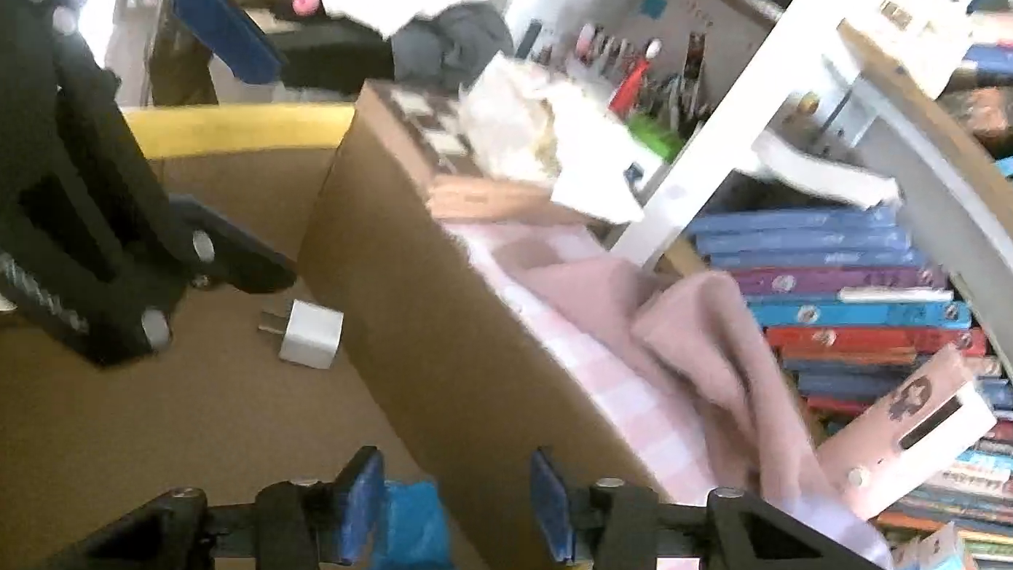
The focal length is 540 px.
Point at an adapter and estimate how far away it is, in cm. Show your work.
Position in the image: (310, 334)
Endpoints: (291, 362), (308, 302)
Size in the image = √((308 − 291)² + (362 − 302)²) = 62 px
True size ≈ 3.3 cm
Depth = focal length × true size ÷ size in the image = 540 × 3.3 ÷ 62 = 28.7 cm
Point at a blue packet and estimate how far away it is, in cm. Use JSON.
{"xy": [412, 533], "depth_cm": 23.0}
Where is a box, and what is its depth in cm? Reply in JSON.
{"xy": [443, 340], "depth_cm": 24.5}
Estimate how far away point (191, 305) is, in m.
0.278
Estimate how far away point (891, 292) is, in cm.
36.9
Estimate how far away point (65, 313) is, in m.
0.076
